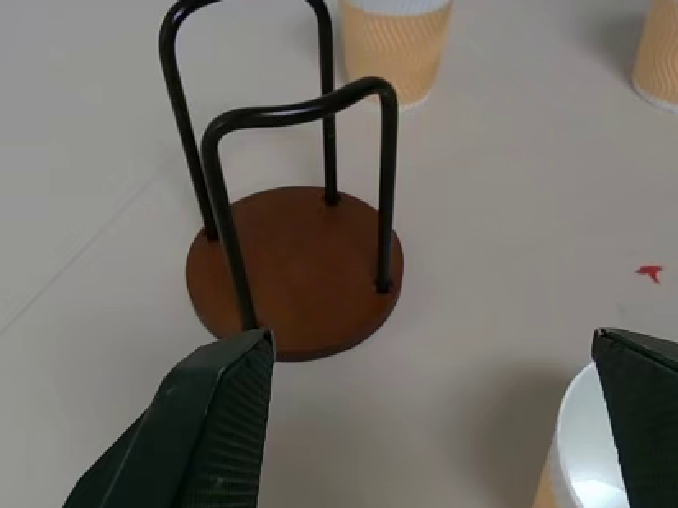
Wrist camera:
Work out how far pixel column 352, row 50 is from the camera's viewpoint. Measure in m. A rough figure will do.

0.37 m.

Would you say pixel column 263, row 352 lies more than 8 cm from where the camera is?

Yes.

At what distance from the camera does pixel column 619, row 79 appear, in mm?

417 mm.

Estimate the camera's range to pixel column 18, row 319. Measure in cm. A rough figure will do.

31 cm.

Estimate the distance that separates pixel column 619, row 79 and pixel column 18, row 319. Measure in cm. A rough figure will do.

38 cm.

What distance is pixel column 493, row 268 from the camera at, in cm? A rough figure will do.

32 cm.

